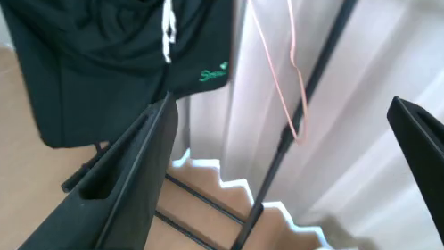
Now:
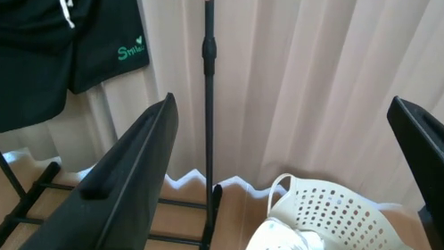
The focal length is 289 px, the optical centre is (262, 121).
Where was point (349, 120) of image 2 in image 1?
[417, 214]
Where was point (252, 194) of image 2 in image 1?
[290, 225]
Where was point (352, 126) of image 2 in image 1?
[419, 220]
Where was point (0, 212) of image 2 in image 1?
[80, 159]
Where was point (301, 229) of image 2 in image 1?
out of view
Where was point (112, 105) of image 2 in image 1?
[188, 111]
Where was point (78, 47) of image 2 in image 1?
[170, 69]
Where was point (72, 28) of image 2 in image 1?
[167, 59]
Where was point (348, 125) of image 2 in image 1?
[414, 218]
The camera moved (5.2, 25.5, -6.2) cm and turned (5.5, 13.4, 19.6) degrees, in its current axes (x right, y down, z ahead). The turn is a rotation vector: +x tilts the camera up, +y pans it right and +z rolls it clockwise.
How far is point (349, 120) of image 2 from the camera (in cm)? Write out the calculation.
Same point in image 1: (417, 214)
Lens distortion: small
With the camera's turn undone = (417, 214) rotated by (-5.5, -13.4, -19.6) degrees = (366, 191)
Disparity in y = 191 - 120 = 71 px
Pixels from centre = 191 - 121 = 70 px
Depth = (focal length * move down - pixels from centre * move ahead) / disparity = (289 * 25.5 - 70 * (-6.2)) / 71 = (7369.5 - (-434)) / 71 = 7803.5 / 71 = 109.9 cm
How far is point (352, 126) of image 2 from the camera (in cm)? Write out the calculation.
Same point in image 1: (419, 220)
Lens distortion: small
With the camera's turn undone = (419, 220) rotated by (-5.5, -13.4, -19.6) degrees = (370, 196)
Disparity in y = 196 - 126 = 70 px
Pixels from centre = 196 - 121 = 75 px
Depth = (focal length * move down - pixels from centre * move ahead) / disparity = (289 * 25.5 - 75 * (-6.2)) / 70 = (7369.5 - (-465)) / 70 = 7834.5 / 70 = 111.9 cm
